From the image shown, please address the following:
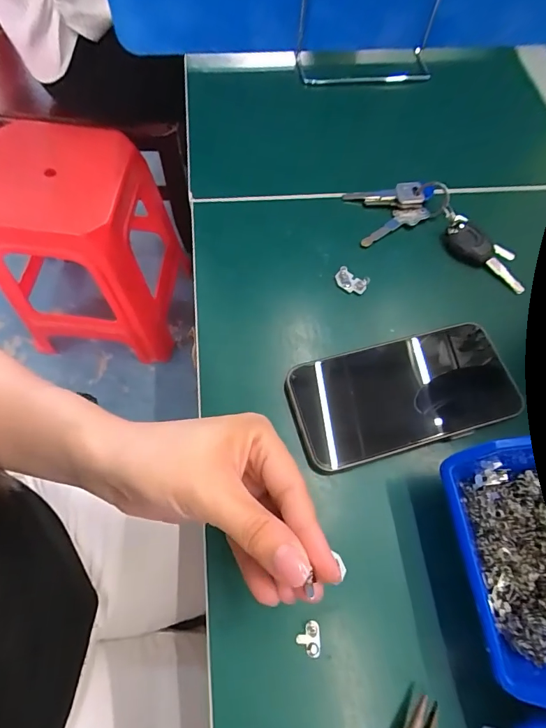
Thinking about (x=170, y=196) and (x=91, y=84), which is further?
(x=170, y=196)

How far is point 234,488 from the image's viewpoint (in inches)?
7.37

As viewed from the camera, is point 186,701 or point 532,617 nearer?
point 532,617

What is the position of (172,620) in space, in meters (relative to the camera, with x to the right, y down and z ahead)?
(-0.106, 0.270, 0.424)

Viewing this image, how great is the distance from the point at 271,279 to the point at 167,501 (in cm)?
29.5

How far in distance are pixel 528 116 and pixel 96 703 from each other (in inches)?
30.44

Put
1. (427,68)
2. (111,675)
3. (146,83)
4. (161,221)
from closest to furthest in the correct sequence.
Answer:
(111,675) < (427,68) < (146,83) < (161,221)

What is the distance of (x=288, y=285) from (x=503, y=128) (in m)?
0.351

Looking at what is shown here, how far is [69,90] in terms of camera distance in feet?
2.622

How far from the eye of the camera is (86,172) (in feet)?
2.657

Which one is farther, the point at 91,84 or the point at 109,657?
the point at 91,84

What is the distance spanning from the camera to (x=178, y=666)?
0.390m

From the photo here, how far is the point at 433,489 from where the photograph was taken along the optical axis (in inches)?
11.85

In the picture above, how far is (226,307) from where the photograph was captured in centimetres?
47.3

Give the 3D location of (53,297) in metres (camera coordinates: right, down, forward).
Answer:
(-0.630, -0.189, 1.155)

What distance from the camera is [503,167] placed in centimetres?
54.3

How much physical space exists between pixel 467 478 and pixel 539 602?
7.2 cm

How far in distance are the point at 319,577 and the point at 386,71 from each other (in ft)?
1.709

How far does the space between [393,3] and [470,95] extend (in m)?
0.134

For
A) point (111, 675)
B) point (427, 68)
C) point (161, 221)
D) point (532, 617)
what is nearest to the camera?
point (532, 617)

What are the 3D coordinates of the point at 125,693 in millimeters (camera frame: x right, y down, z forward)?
(-136, 303, 370)

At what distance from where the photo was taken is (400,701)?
0.225 m

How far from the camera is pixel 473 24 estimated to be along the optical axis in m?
0.524
